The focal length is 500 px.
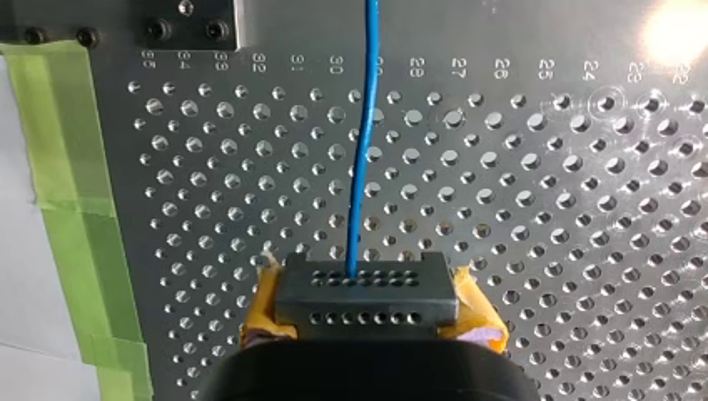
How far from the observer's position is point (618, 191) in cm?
25.5

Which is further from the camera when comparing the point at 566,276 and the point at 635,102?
the point at 566,276

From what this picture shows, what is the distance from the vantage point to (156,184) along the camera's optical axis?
0.292 m

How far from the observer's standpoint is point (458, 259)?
0.929 ft

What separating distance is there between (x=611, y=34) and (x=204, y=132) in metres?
0.207

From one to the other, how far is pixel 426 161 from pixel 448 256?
0.058 meters

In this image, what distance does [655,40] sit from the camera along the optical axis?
0.226m

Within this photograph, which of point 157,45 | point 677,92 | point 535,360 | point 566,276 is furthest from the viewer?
point 535,360

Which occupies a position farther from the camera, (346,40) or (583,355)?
(583,355)

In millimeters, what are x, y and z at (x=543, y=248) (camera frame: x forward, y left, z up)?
(273, -101, -18)

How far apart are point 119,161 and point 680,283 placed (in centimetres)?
31.7

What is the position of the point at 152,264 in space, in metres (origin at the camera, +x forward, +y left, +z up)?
(0.315, 0.127, -0.031)

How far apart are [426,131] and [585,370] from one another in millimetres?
173

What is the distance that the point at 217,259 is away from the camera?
0.307 m

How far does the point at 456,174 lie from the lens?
0.865 feet

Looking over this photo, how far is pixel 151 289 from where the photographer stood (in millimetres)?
323

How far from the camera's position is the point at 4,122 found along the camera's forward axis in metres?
0.292

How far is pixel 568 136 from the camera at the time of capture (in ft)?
0.813

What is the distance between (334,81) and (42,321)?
0.878 feet

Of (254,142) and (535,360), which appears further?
(535,360)

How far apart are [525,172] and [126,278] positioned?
0.250 m

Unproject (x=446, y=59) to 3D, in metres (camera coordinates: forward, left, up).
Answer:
(0.242, -0.044, 0.075)

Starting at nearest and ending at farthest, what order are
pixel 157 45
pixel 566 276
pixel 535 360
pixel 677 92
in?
pixel 677 92
pixel 157 45
pixel 566 276
pixel 535 360
